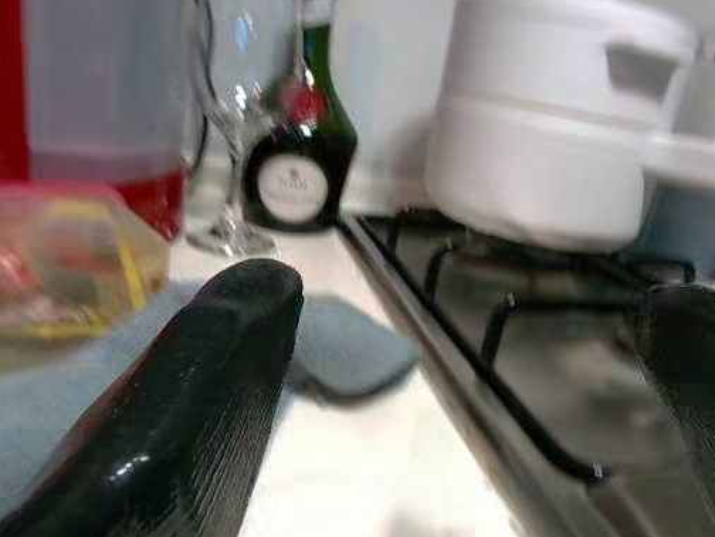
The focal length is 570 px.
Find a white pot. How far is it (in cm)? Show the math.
Location: (551, 49)
Endpoints: (451, 31), (688, 69)
Size in the image = sqrt((688 - 451)**2 + (69 - 31)**2) = 240 px
Actual size ~ 18.0 cm
Distance = focal length * actual size / size in the image = 570 * 18.0 / 240 = 42.8 cm
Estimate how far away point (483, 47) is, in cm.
42.9
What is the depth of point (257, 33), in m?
0.49
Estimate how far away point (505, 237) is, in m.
0.44
